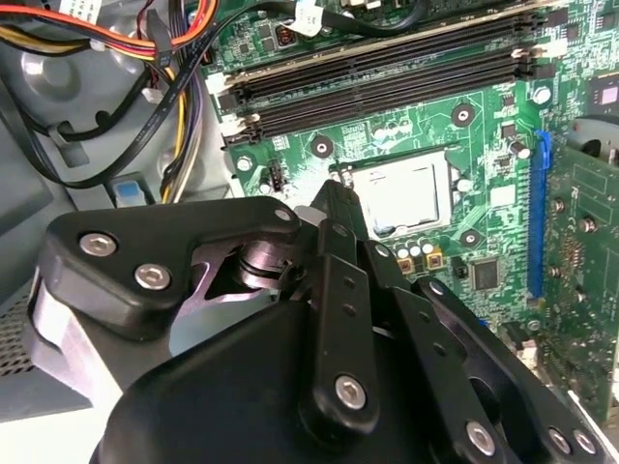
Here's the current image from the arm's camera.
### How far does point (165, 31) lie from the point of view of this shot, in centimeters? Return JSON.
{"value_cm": 14.6}

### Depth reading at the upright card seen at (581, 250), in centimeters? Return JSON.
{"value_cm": 18.3}

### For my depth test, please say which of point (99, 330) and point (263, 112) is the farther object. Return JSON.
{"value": "point (263, 112)"}

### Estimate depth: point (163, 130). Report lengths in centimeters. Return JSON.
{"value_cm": 21.3}

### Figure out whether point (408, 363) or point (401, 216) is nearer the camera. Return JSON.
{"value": "point (408, 363)"}

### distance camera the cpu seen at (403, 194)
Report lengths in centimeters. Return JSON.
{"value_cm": 21.4}

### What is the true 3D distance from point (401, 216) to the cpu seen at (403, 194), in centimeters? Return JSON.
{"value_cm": 1.3}

